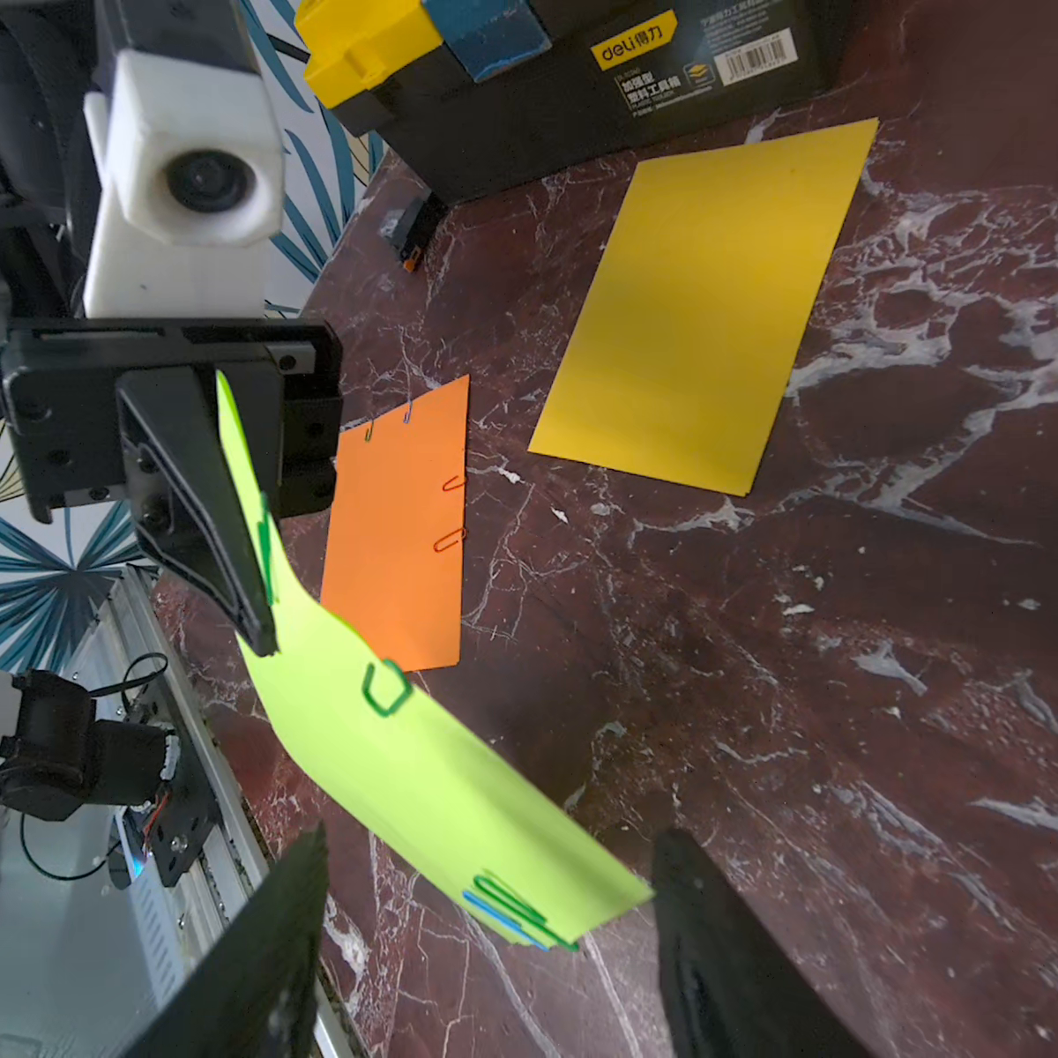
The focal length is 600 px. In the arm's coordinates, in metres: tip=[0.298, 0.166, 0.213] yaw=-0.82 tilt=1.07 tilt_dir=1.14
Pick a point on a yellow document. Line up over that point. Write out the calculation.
Yellow document: at (691, 324)
Where the gripper would land: (519, 860)
Error right in the picture ≈ 0.011 m
Error up in the picture ≈ 0.262 m
Picture right, in the arm's axes = (cos(yaw), sin(yaw)) = (cos(-0.82), sin(-0.82)) = (0.682, -0.731)
Picture up, in the arm's axes = (-sin(yaw), cos(yaw)) = (0.731, 0.682)
Move = error right × picture right + error up × picture up = 0.011 × (0.682, -0.731) + 0.262 × (0.731, 0.682) = (0.199, 0.171) m
Goal = tip + move = (0.298, 0.166) + (0.199, 0.171) = (0.497, 0.337) m
Length of the move = √(0.199² + 0.171²) = 0.262 m
Lined up already (within 0.02 m)? 0.262 ≥ 0.02, so no
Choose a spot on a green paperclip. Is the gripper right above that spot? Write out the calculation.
Green paperclip: at (386, 711)
Where the gripper would land: (519, 860)
Error right in the picture ≈ -0.022 m
Error up in the picture ≈ 0.023 m
Picture right, in the arm's axes = (cos(yaw), sin(yaw)) = (cos(-0.82), sin(-0.82)) = (0.682, -0.731)
Picture up, in the arm's axes = (-sin(yaw), cos(yaw)) = (0.731, 0.682)
Move = error right × picture right + error up × picture up = -0.022 × (0.682, -0.731) + 0.023 × (0.731, 0.682) = (0.002, 0.032) m
Goal = tip + move = (0.298, 0.166) + (0.002, 0.032) = (0.300, 0.198) m
Length of the move = √(0.002² + 0.032²) = 0.032 m
Lined up (within 0.02 m)? 0.032 ≥ 0.02, so no
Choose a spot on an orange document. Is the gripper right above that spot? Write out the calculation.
Orange document: at (398, 512)
Where the gripper would land: (519, 860)
Error right in the picture ≈ -0.228 m
Error up in the picture ≈ 0.219 m
Picture right, in the arm's axes = (cos(yaw), sin(yaw)) = (cos(-0.82), sin(-0.82)) = (0.682, -0.731)
Picture up, in the arm's axes = (-sin(yaw), cos(yaw)) = (0.731, 0.682)
Move = error right × picture right + error up × picture up = -0.228 × (0.682, -0.731) + 0.219 × (0.731, 0.682) = (0.005, 0.316) m
Goal = tip + move = (0.298, 0.166) + (0.005, 0.316) = (0.303, 0.482) m
Length of the move = √(0.005² + 0.316²) = 0.316 m
Lined up (within 0.02 m)? 0.316 ≥ 0.02, so no
